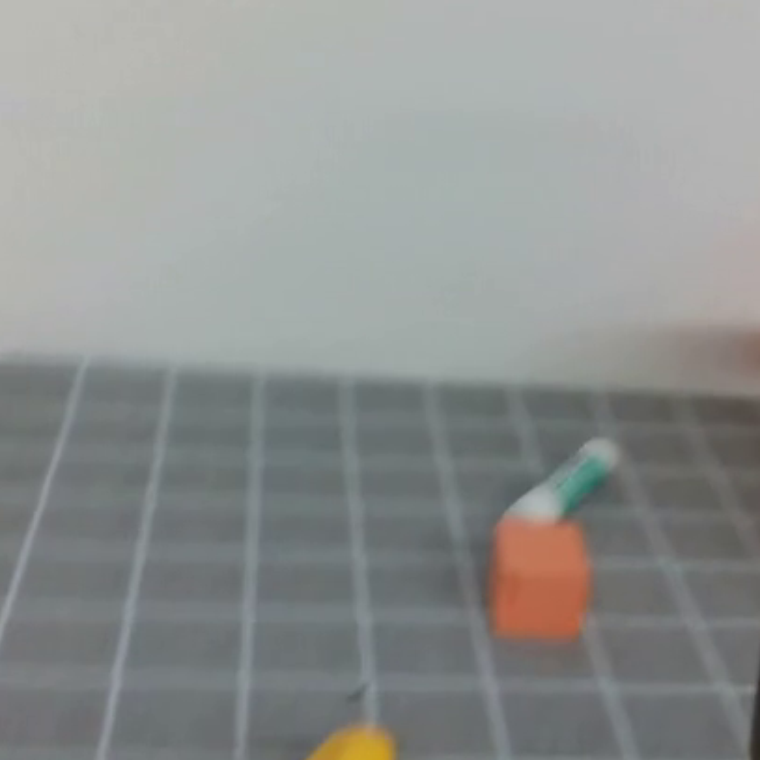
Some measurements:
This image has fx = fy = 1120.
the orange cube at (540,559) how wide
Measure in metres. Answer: 0.042 metres
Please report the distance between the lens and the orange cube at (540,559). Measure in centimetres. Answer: 47.9 centimetres
